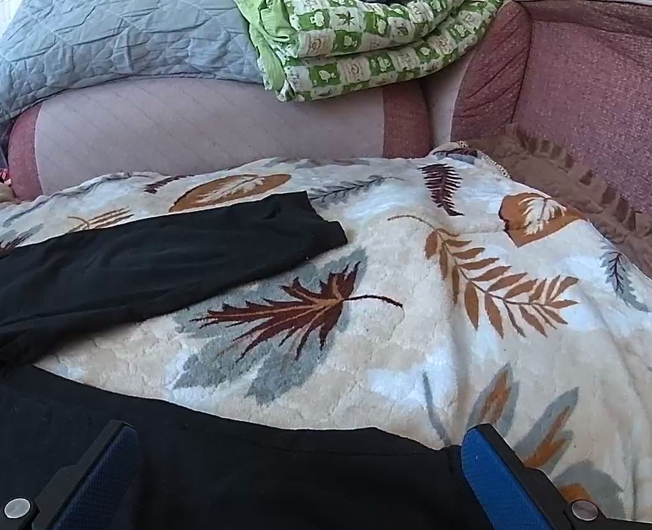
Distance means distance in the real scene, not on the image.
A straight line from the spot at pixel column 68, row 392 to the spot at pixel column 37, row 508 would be 6 inches long.
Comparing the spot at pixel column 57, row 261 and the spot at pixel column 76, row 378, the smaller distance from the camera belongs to the spot at pixel column 76, row 378.
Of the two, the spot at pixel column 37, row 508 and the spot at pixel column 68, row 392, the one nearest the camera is the spot at pixel column 37, row 508.
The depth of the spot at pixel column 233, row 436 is 6 inches.
